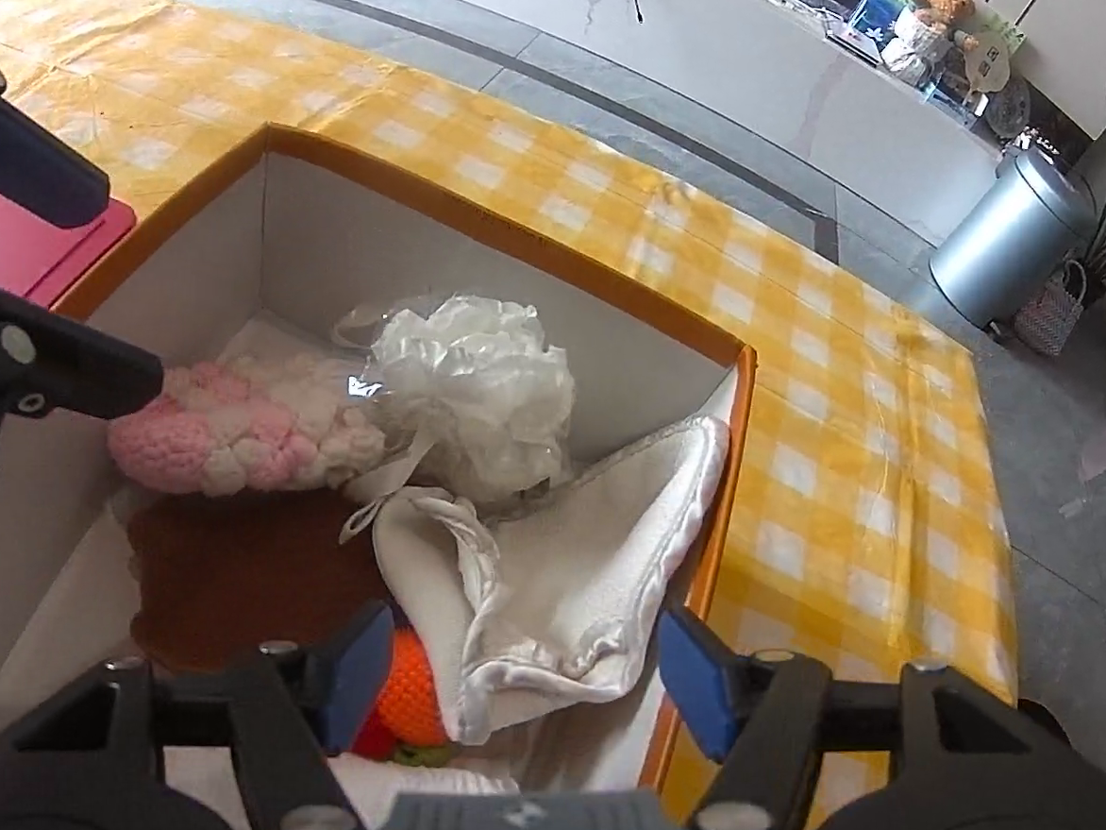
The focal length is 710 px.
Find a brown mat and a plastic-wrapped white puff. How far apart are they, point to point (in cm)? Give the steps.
Brown mat: at (257, 571), depth ≈ 23.2 cm
Plastic-wrapped white puff: at (483, 382), depth ≈ 22.2 cm
Difference across the image ≈ 10.2 cm
Depth difference = 23.2 - 22.2 = 1.0 cm
Total distance = √(difference across the image² + depth difference²) = √(10.2² + 1.0²) = 10.2 cm
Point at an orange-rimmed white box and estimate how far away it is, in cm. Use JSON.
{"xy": [484, 258], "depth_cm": 25.9}
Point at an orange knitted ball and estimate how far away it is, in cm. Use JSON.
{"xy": [412, 685], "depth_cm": 21.2}
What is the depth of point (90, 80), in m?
0.38
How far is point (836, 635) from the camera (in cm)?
32.8
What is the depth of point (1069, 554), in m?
1.09
